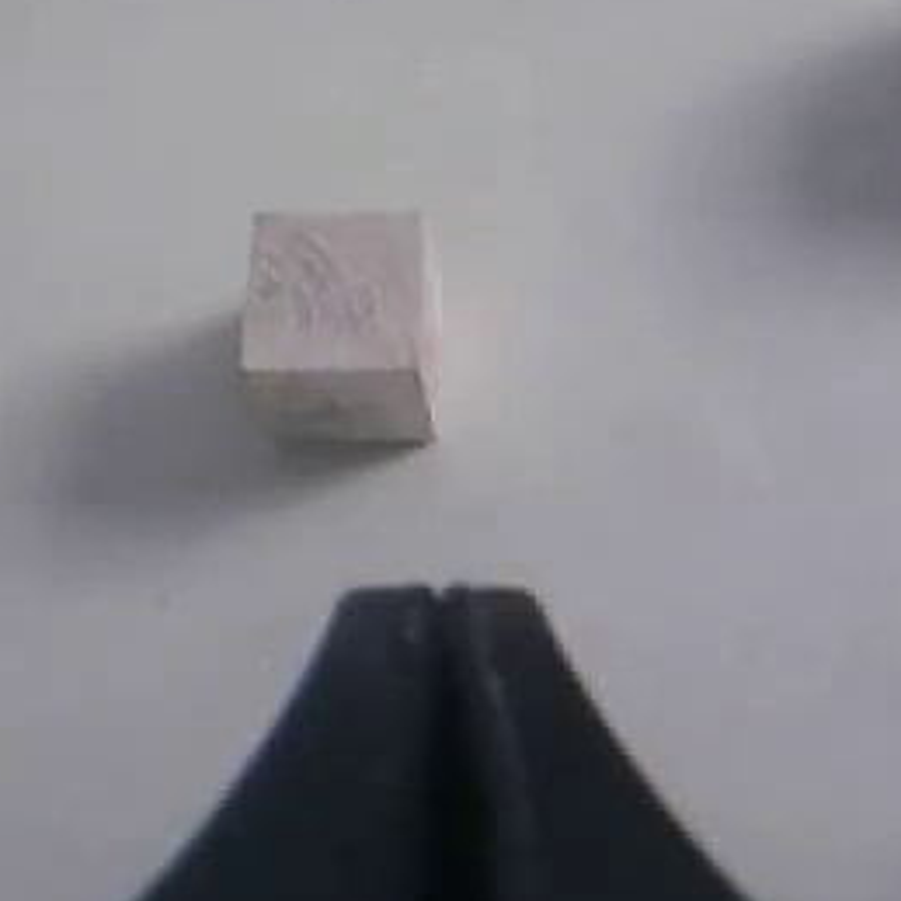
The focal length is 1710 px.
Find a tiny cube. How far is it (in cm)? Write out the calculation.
Position in the image: (339, 321)
Edge pixels: (339, 213), (339, 440)
Span in the image = 440 - 213 = 227 px
Physical span ≈ 5.2 cm
Distance = focal length × physical span / span in the image = 1710 × 5.2 / 227 = 39.2 cm
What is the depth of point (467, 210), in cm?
42.1
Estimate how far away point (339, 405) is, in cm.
37.6
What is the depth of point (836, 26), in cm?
43.4
